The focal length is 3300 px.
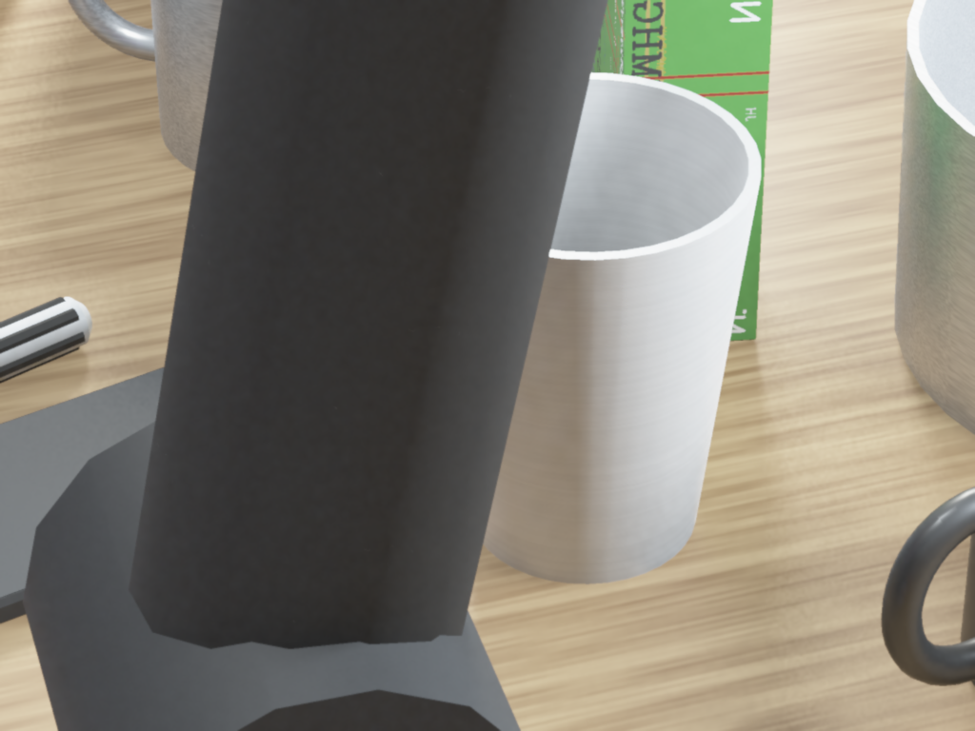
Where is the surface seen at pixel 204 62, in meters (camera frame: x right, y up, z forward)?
(-0.086, 0.092, 1.005)

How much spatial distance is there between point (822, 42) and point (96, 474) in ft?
1.498

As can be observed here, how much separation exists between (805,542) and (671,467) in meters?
0.054

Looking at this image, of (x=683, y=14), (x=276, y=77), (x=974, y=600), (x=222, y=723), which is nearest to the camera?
(x=276, y=77)

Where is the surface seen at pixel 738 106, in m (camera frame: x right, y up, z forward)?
(0.069, 0.072, 0.910)

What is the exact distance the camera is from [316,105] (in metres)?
0.584

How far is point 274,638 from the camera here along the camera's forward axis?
64.4cm

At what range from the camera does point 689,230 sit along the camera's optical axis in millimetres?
868

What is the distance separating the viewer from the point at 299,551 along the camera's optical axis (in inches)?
24.90

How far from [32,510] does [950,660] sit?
0.250 meters

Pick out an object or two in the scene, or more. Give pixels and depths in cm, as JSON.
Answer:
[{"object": "cup", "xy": [627, 337], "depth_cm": 81.2}]

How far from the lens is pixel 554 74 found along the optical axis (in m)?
0.589

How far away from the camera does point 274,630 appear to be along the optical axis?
64.4cm

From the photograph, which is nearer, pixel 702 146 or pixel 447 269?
pixel 447 269

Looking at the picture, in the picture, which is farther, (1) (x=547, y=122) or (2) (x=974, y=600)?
(2) (x=974, y=600)

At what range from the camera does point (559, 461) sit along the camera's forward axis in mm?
840

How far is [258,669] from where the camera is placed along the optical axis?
64.0cm

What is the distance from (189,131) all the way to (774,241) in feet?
0.607
